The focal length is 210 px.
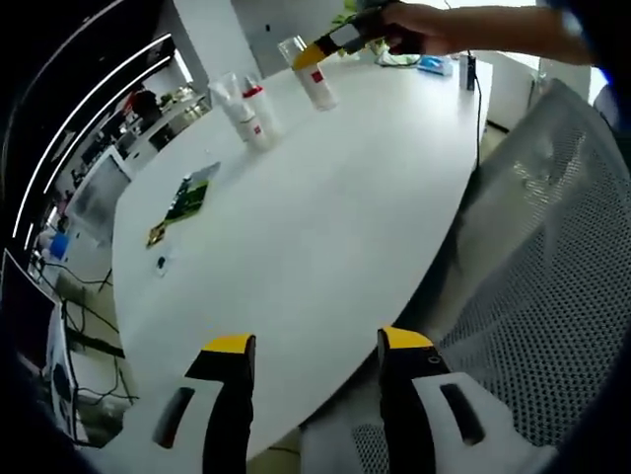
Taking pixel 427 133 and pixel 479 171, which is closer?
pixel 479 171

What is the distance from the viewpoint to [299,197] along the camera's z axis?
0.298m

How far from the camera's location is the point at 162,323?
23.8 cm

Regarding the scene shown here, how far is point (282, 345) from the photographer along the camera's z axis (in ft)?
0.637

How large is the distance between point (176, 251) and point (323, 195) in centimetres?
27.4

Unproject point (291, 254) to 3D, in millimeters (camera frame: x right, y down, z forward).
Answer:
(-34, 21, 251)

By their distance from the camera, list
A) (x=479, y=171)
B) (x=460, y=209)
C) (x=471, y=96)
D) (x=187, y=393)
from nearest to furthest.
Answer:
(x=187, y=393) < (x=460, y=209) < (x=479, y=171) < (x=471, y=96)

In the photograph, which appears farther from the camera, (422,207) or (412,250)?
(422,207)

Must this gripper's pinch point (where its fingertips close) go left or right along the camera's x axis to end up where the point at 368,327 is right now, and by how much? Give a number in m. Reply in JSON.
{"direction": "right", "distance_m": 0.050}

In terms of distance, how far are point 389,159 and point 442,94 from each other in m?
0.391

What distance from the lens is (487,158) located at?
10.14 inches

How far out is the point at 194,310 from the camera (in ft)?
0.781

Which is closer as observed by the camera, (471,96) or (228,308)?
(228,308)

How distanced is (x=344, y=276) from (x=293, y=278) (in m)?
0.058

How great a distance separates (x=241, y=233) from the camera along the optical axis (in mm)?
290

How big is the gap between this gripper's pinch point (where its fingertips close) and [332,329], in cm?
8.1

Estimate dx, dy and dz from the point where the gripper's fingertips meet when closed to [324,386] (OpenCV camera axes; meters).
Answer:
(0.008, 0.092, 0.038)

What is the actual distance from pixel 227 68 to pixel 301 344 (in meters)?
3.018

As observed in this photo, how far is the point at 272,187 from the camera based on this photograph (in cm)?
32.8

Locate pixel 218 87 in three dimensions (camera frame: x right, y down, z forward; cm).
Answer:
(-18.8, -27.7, 28.2)

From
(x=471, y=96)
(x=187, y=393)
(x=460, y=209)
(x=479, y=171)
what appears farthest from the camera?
(x=471, y=96)

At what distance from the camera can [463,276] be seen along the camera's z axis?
18.5 cm

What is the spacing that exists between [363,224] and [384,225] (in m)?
0.025

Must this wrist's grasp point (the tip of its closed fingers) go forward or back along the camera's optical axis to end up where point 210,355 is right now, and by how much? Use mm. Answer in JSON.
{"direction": "back", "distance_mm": 46}

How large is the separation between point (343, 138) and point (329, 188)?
13.4cm

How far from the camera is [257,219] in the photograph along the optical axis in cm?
29.6

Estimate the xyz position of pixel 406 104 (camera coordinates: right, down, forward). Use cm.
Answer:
(21.2, -32.1, 40.2)
